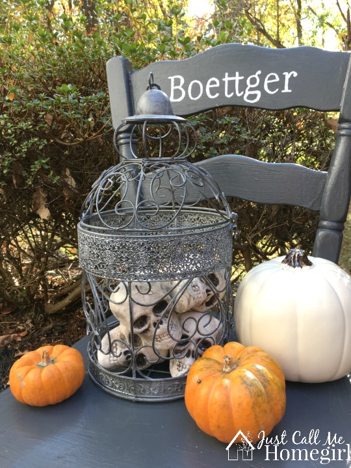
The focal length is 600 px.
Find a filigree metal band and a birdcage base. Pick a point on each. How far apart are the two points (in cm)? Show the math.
Filigree metal band: pixel (155, 254), depth ≈ 57.6 cm
Birdcage base: pixel (137, 385), depth ≈ 61.5 cm
Offset in the image plane ≈ 13.6 cm
Depth offset = 61.5 - 57.6 = 3.9 cm
Straight-line distance = √(offset in the image plane² + depth offset²) = √(13.6² + 3.9²) = 14.1 cm
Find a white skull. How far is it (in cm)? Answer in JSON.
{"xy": [126, 350], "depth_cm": 64.9}
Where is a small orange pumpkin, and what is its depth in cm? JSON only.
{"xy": [236, 392], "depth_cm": 54.4}
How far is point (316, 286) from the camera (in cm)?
62.3
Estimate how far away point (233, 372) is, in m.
0.561
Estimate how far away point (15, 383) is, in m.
0.600
